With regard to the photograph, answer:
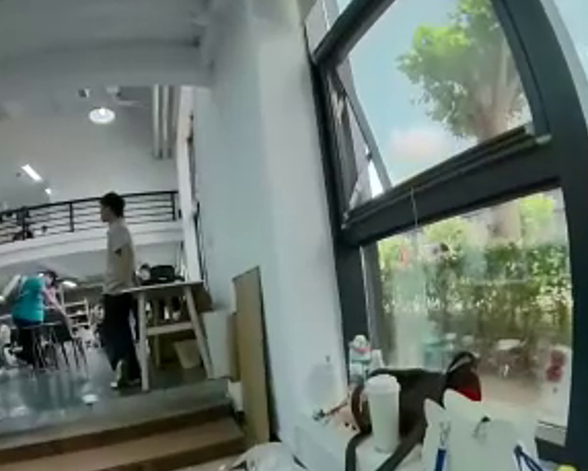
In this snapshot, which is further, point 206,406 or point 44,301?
point 44,301

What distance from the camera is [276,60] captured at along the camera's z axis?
141.6 cm

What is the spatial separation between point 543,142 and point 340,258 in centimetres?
86.1

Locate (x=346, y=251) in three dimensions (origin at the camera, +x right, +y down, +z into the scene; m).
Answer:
(0.218, 0.064, 1.298)

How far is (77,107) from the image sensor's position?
226.89 inches

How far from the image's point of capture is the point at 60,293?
5.624 m

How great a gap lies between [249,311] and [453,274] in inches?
44.06

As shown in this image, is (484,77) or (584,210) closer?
(584,210)

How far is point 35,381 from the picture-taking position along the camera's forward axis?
8.667ft

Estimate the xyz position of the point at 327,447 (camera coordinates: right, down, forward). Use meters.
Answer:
(0.106, 0.686, 0.848)

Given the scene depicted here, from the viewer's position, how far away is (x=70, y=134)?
6.281m

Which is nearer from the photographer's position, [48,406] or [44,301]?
[48,406]

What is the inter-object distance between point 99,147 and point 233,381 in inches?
262.29

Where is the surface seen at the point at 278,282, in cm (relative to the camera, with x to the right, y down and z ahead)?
(-6.3, 18.4, 122.8)

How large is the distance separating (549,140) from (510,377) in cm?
60.2

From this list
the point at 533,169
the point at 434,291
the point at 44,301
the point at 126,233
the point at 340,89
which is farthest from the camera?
the point at 44,301

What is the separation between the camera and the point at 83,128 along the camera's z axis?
6416 millimetres

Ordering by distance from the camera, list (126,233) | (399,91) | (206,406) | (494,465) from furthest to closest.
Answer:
1. (126,233)
2. (206,406)
3. (399,91)
4. (494,465)

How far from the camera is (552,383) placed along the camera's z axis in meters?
0.548

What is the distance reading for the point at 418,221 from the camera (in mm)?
925

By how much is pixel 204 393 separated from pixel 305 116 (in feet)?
6.026

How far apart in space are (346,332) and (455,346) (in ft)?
1.530

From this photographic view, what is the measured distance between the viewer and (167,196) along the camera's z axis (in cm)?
704.4
